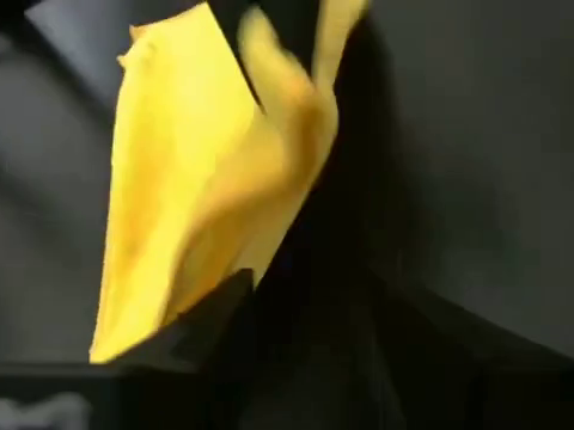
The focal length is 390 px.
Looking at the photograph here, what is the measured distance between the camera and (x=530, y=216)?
16.0 cm

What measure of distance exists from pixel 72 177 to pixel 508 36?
0.946ft

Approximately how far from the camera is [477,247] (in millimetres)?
162

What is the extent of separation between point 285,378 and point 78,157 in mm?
229

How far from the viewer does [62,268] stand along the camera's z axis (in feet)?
0.787

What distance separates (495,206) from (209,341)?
0.146m

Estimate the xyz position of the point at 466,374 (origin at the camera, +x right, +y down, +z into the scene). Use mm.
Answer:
(29, 26, 63)

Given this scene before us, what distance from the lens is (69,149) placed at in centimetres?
29.4

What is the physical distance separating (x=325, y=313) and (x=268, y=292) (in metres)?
0.030

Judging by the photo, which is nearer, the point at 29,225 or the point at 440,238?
the point at 440,238

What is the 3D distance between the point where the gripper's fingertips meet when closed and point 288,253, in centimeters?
8.0

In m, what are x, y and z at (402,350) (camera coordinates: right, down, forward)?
(0.025, 0.030, 0.086)

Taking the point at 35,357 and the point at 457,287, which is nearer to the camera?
the point at 457,287

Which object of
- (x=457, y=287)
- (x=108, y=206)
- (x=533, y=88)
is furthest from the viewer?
(x=108, y=206)

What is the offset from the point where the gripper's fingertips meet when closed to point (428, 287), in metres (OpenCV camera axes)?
(0.051, 0.011, 0.052)

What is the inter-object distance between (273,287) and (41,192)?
0.688 ft

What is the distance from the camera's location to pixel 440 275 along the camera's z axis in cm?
16.2

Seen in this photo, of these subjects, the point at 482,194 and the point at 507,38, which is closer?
the point at 482,194

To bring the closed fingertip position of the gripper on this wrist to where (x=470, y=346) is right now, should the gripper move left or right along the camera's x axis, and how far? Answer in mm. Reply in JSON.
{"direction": "right", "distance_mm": 23}

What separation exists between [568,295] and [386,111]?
11.7 cm

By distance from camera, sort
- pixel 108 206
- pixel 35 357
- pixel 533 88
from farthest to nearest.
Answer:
pixel 108 206, pixel 35 357, pixel 533 88

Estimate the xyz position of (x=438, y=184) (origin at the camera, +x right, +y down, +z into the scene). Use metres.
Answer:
(0.069, -0.014, 0.180)

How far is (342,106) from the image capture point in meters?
0.218

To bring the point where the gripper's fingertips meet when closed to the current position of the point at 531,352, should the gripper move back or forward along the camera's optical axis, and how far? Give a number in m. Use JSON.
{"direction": "back", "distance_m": 0.047}

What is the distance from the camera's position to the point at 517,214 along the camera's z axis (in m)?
0.162

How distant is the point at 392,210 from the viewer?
0.594 feet

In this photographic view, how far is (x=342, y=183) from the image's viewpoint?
0.196m
